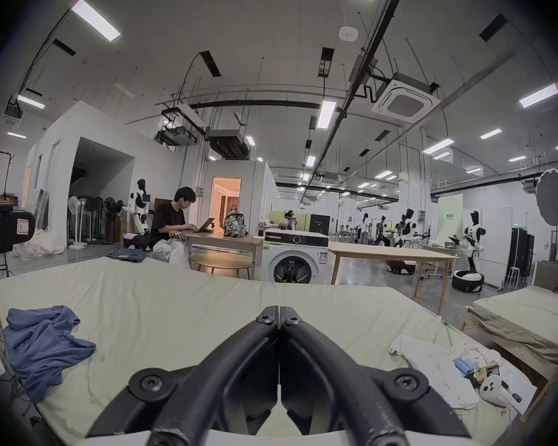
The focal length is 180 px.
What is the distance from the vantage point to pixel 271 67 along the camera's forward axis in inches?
160.91

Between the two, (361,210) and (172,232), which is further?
(361,210)

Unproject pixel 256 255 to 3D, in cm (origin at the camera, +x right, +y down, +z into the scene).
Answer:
(-21.9, 31.2, 175.1)

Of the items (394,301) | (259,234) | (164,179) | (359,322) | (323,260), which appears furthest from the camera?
(164,179)

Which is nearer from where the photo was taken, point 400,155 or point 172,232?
point 172,232

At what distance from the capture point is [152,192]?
4.916 m

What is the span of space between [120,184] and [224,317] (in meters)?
5.750

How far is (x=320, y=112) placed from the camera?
11.900 ft

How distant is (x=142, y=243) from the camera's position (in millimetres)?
3162

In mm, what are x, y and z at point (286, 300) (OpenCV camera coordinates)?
(38, 373, 837)

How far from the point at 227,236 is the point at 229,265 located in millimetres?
305

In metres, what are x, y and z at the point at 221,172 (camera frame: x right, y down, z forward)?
(-2.226, -1.963, 6.746)

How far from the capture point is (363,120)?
20.231 feet

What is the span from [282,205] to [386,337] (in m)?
8.168

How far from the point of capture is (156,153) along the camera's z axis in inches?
189.96

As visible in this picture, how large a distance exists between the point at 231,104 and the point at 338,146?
6126 millimetres

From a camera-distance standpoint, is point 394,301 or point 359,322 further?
point 394,301

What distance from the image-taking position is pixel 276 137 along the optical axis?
828.9 centimetres

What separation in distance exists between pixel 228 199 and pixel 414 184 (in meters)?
7.328

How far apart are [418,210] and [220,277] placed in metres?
7.056

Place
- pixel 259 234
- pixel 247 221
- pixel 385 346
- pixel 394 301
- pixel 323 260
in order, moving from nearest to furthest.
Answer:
pixel 385 346 → pixel 394 301 → pixel 323 260 → pixel 259 234 → pixel 247 221

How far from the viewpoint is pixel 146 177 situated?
456.8 centimetres

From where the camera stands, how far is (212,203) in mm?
6854
